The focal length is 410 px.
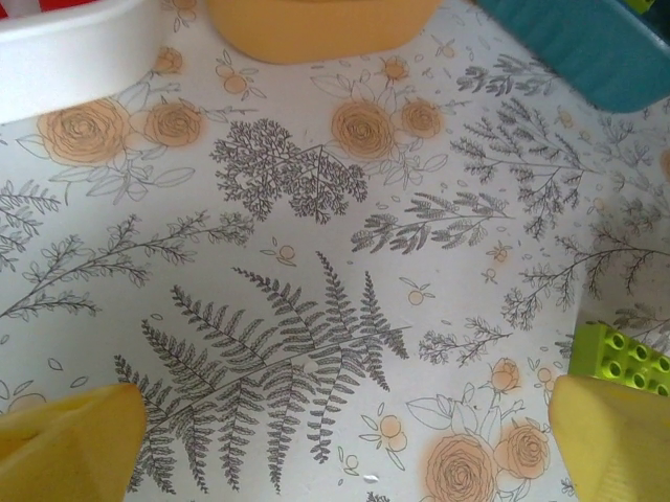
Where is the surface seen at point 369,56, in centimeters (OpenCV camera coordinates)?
(2.0, -12.6, 26.2)

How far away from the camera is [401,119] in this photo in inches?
10.00

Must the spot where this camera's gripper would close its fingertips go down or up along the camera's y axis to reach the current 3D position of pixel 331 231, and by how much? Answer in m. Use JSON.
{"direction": "up", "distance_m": 0.045}

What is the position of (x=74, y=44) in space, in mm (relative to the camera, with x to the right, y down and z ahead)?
(-102, -80, 156)

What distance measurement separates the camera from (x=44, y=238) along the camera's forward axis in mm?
180

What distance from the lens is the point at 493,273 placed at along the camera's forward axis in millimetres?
240

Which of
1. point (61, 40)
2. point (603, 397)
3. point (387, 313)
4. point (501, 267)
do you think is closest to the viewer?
point (603, 397)

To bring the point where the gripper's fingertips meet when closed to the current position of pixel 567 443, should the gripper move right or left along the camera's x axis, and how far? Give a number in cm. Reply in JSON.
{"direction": "right", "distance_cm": 4.8}

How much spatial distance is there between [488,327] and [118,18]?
0.743 ft

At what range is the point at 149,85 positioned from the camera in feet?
0.706

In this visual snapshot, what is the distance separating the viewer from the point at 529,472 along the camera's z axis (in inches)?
8.26

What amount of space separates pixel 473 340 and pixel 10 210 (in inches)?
9.23

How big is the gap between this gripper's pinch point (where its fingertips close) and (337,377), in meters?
0.108

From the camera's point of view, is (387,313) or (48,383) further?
(387,313)

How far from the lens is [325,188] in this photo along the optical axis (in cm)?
22.6

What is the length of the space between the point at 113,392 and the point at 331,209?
0.154 m

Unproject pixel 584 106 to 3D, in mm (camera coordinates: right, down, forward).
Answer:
(186, -110, 305)

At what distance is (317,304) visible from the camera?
20.6 centimetres

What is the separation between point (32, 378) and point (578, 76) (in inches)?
14.57

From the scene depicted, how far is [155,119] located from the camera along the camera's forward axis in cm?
21.1

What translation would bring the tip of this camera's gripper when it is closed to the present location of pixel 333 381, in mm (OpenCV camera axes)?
(-4, 28, 103)

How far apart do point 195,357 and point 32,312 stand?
0.229 feet

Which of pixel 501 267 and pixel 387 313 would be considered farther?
pixel 501 267

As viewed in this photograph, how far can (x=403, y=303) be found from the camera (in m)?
0.219

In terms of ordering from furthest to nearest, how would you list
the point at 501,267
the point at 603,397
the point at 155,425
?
the point at 501,267
the point at 155,425
the point at 603,397

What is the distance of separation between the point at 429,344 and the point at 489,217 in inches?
3.57
